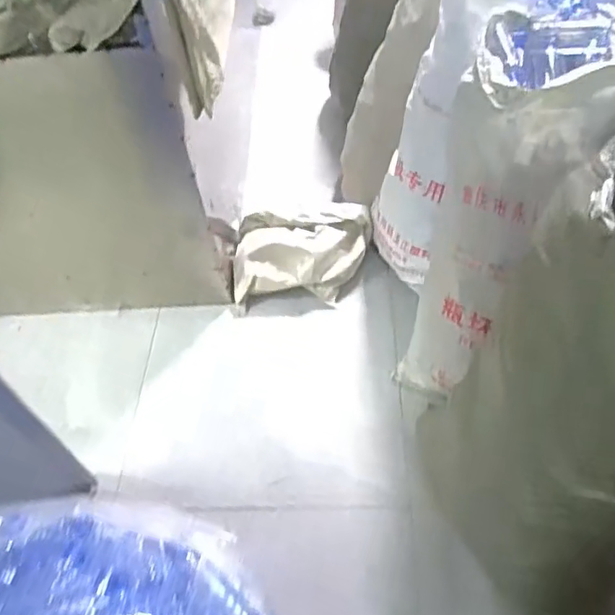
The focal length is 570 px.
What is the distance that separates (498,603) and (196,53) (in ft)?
5.025

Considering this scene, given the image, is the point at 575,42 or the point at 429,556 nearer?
the point at 575,42

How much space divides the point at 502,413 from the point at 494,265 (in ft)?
1.087

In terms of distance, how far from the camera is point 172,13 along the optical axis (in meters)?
1.335

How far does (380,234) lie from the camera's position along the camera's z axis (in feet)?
5.877

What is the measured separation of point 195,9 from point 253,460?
47.61 inches

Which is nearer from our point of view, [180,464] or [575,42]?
[575,42]

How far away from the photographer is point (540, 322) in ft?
3.037

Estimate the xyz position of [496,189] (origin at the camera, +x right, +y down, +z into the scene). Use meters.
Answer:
(0.387, -0.242, 1.158)

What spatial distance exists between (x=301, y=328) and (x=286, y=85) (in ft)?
4.520

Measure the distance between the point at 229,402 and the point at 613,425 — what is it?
41.44 inches

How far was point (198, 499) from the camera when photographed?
62.03 inches

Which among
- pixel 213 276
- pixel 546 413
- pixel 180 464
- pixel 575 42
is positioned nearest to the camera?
pixel 546 413

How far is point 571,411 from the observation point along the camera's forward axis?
972mm

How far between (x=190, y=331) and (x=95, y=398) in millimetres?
382

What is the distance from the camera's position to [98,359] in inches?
74.02

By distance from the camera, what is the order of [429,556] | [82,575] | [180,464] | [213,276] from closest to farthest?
[82,575]
[429,556]
[180,464]
[213,276]

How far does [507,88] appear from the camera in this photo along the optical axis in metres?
0.989

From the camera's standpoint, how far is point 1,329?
1.917 metres

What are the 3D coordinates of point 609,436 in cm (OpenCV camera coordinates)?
(50.7, 21.6, 94.9)

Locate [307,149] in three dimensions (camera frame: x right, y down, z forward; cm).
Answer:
(0.2, -67.5, 242.0)

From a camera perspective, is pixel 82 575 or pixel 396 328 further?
pixel 396 328

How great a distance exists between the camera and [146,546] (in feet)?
2.719
